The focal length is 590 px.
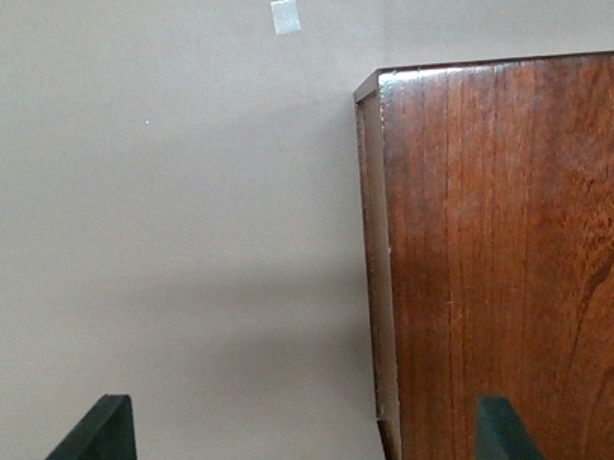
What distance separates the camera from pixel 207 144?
56.6 centimetres

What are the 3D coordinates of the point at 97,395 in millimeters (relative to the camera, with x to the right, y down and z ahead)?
(-218, 173, 607)

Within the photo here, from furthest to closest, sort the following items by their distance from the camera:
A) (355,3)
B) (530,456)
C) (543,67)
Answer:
1. (355,3)
2. (543,67)
3. (530,456)

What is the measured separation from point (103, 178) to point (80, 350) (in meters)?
0.180

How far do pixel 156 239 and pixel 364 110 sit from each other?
0.243 meters

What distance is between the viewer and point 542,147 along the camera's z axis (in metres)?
0.362

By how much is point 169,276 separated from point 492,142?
353mm

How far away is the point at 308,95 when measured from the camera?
560 millimetres

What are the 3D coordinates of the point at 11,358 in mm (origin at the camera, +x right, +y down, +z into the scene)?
(-305, 132, 600)

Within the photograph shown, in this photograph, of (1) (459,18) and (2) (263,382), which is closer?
(1) (459,18)

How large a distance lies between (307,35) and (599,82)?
28.0 cm

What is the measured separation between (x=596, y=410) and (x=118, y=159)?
46.0 centimetres

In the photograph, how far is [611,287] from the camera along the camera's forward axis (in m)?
0.377

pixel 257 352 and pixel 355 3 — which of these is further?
pixel 257 352

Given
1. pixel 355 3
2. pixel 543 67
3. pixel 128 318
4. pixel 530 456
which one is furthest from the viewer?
pixel 128 318

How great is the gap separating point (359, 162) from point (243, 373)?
0.246m

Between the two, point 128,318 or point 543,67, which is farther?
point 128,318

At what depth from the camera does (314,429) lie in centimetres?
61.3

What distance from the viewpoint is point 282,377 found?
23.77 inches

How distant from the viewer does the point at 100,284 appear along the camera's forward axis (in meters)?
0.588

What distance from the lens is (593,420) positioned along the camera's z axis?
1.285 feet

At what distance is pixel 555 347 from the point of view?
0.383 meters

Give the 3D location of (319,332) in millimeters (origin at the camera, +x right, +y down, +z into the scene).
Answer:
(12, 105, 596)
